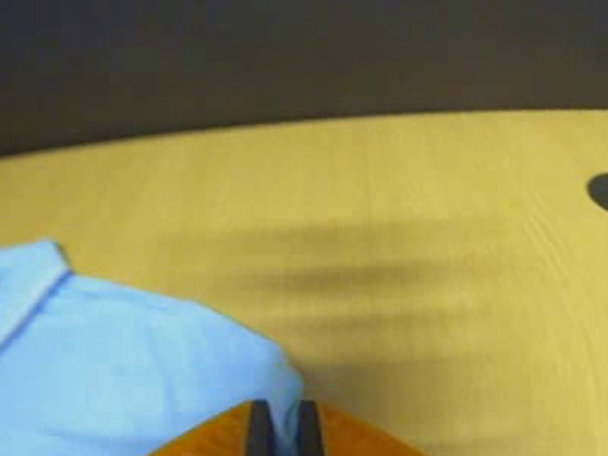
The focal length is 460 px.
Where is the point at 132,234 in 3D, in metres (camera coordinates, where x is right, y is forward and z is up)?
(-0.112, 0.288, -0.004)

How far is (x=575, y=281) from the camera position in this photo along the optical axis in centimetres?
23.3

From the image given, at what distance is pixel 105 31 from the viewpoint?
28.8cm

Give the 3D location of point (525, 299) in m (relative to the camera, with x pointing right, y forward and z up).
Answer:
(0.122, 0.228, -0.043)

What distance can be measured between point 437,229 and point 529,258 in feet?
0.204

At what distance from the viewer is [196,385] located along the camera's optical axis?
190 millimetres

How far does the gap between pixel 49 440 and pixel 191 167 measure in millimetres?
245

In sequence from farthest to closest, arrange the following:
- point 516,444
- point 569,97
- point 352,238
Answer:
point 569,97, point 352,238, point 516,444

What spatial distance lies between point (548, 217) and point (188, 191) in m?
0.251

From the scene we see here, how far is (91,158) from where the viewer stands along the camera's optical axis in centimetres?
37.3

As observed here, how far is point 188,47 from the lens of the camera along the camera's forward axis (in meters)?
0.318

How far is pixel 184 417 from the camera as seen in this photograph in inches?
6.97

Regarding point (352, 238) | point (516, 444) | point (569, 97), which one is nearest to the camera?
point (516, 444)

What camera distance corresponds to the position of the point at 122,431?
17.1 cm

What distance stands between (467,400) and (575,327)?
0.081 meters

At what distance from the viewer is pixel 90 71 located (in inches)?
12.82

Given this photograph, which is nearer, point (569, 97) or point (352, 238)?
point (352, 238)

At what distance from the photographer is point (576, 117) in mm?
381

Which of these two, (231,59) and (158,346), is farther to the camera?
(231,59)

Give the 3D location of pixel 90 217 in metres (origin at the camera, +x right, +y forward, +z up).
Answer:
(-0.153, 0.305, 0.010)

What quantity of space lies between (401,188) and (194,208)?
0.461 ft

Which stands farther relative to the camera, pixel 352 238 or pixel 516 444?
pixel 352 238

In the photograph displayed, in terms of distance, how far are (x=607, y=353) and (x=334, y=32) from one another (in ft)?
0.997
